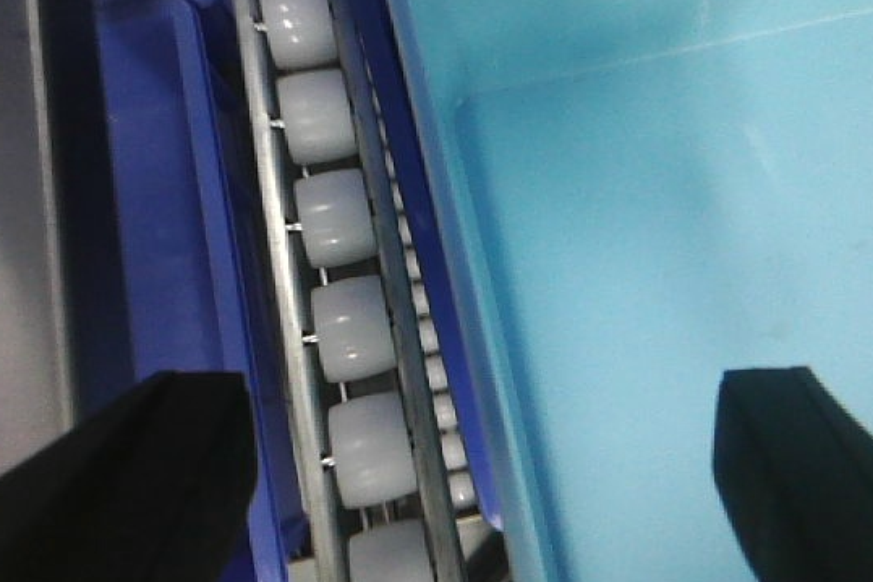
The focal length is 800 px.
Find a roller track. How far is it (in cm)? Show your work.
Pixel: (326, 211)
Edges: (266, 237), (400, 215)
Span in the image = sqrt((400 - 266)^2 + (237 - 215)^2) = 136 px
Physical span: about 4.5 cm
Distance from the camera = focal length * physical span / span in the image = 800 * 4.5 / 136 = 26.5 cm
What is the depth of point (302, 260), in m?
0.26
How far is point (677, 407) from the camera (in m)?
0.24
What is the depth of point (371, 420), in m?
0.25
